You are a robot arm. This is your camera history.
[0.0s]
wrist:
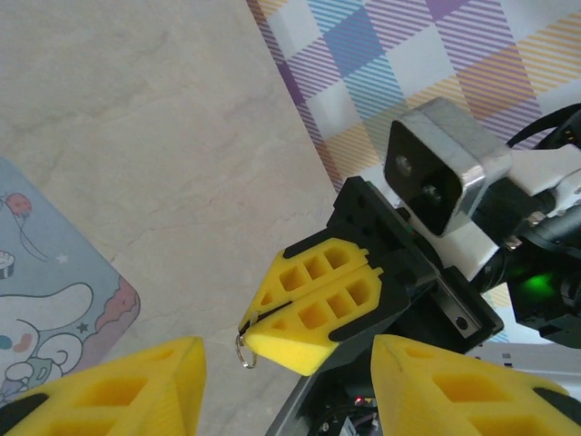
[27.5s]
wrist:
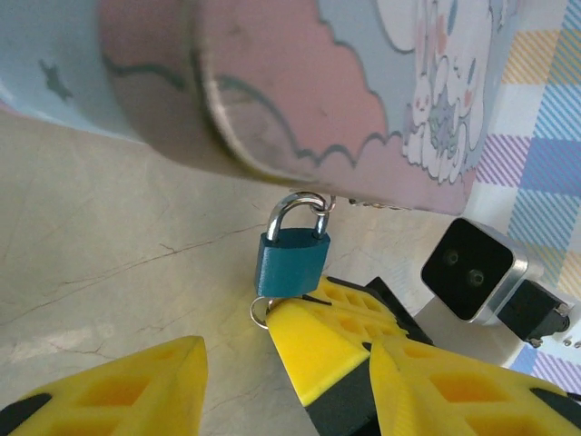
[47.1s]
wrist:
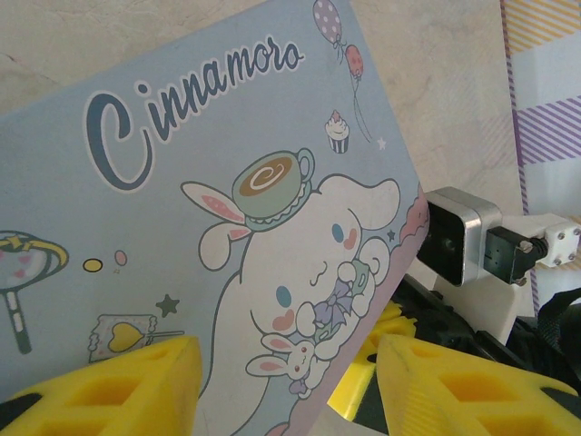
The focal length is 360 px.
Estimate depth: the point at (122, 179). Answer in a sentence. Looking through the camera, the point at (122, 179) is about 8.5 centimetres away.
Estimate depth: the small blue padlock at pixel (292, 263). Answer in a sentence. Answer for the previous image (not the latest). The camera sees the small blue padlock at pixel (292, 263) at a depth of 12.2 centimetres.
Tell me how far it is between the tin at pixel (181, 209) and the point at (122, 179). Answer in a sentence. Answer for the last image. The Euclidean distance from the tin at pixel (181, 209) to the point at (122, 179) measures 1.7 centimetres.
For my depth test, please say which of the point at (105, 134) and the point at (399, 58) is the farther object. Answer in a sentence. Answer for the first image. Comparing the point at (399, 58) and the point at (105, 134), the more distant object is the point at (399, 58).
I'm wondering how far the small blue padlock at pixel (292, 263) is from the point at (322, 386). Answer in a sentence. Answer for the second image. The actual distance between the point at (322, 386) and the small blue padlock at pixel (292, 263) is close to 5.2 centimetres.
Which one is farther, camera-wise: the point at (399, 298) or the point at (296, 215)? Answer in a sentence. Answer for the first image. Looking at the point at (399, 298) and the point at (296, 215), the one further back is the point at (296, 215).
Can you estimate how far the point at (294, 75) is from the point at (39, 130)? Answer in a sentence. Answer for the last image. A string stretched from the point at (39, 130) to the point at (294, 75) would measure 8.0 centimetres.
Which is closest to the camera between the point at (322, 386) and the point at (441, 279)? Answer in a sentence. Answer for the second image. Of the point at (322, 386) and the point at (441, 279), nearest the camera position is the point at (322, 386).
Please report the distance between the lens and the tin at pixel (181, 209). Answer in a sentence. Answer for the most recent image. The picture puts the tin at pixel (181, 209) at a depth of 9.6 centimetres.
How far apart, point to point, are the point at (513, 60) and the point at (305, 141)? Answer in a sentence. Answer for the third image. The real-world distance between the point at (513, 60) and the point at (305, 141) is approximately 61.0 centimetres.
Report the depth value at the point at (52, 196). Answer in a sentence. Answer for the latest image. The estimated depth of the point at (52, 196) from the camera is 7.6 centimetres.
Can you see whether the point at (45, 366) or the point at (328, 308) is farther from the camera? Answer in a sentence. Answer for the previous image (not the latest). Of the point at (45, 366) and the point at (328, 308), the camera is farther from the point at (328, 308).
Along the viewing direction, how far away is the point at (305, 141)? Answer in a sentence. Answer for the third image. Looking through the camera, the point at (305, 141) is about 12.6 centimetres away.
